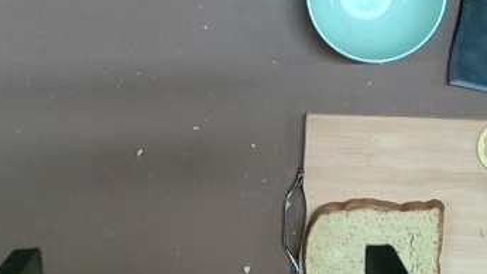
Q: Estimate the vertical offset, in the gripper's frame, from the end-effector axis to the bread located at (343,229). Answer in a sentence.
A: For the arm to point straight at the bread located at (343,229), its up/down shift in gripper coordinates is 16.0cm down.
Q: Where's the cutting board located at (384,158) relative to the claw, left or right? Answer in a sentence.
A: Relative to the end effector, the cutting board located at (384,158) falls on the right.
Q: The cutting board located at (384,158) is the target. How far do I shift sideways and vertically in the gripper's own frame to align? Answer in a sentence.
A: To center the cutting board located at (384,158) on the tool axis, the gripper moves 16.2cm right and 9.3cm down.
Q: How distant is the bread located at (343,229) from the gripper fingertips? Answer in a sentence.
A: The gap between the jaw tips and the bread located at (343,229) is about 42.1cm.
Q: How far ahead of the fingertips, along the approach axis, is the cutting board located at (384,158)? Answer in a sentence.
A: In the gripper's forward direction, the gap from the tips to the cutting board located at (384,158) measures 39.2cm.
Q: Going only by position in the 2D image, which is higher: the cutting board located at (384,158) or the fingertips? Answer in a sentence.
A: In the 2D image, the cutting board located at (384,158) appears higher than the fingertips.
